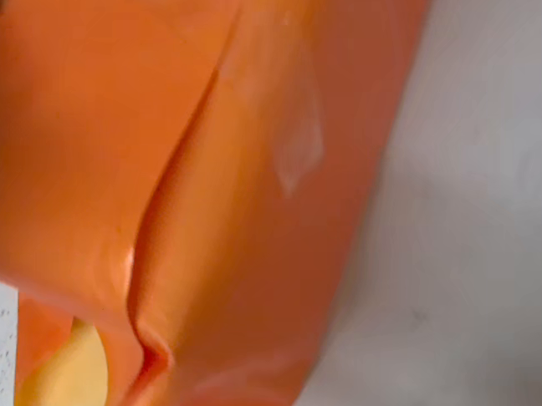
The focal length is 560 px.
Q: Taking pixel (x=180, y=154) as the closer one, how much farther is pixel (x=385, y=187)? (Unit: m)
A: 0.065
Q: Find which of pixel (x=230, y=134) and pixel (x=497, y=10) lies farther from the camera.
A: pixel (x=497, y=10)
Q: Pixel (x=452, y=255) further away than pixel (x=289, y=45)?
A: yes
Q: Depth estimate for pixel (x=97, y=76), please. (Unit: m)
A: 0.123
